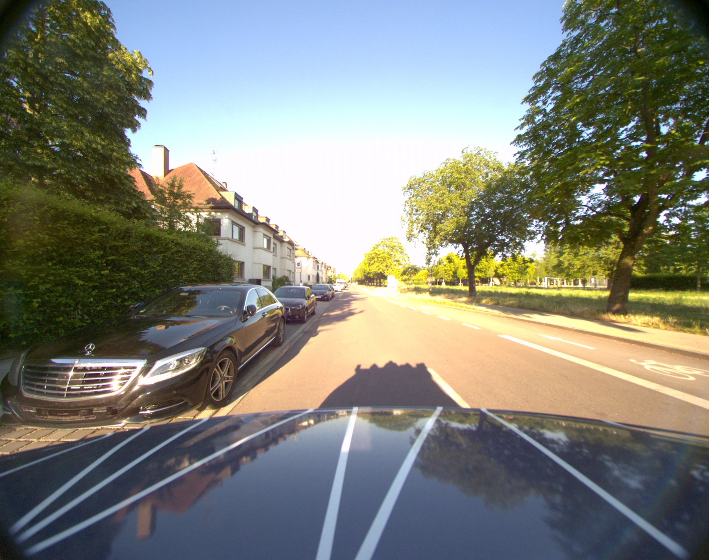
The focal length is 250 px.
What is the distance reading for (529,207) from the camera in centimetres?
1159

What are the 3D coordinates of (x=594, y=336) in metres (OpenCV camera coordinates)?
(6.19, 1.39, 6.46)

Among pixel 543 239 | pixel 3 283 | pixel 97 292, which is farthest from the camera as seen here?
pixel 543 239

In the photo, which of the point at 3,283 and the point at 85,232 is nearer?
the point at 3,283

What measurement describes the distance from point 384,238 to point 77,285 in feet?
178

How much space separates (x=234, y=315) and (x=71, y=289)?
137 inches

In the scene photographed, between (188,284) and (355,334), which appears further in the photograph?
(188,284)

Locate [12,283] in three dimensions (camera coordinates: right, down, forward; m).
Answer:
(-5.86, 0.01, 4.25)

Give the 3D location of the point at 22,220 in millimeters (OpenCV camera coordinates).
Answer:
(-5751, -1075, 4299)

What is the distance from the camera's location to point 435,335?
7.54 metres

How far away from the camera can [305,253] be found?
5135 centimetres

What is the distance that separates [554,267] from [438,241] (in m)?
29.1

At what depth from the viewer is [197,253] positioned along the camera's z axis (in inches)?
374

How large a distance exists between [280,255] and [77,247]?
27338 millimetres

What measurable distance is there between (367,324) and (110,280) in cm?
771

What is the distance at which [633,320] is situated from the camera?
800 centimetres

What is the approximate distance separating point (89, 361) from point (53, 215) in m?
4.22

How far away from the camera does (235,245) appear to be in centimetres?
1965

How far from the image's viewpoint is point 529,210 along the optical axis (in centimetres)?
1163

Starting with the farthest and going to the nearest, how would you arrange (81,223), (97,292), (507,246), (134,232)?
(507,246) > (134,232) > (97,292) > (81,223)

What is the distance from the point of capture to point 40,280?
459cm

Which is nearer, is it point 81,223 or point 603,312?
point 81,223

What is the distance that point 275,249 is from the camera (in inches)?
1204
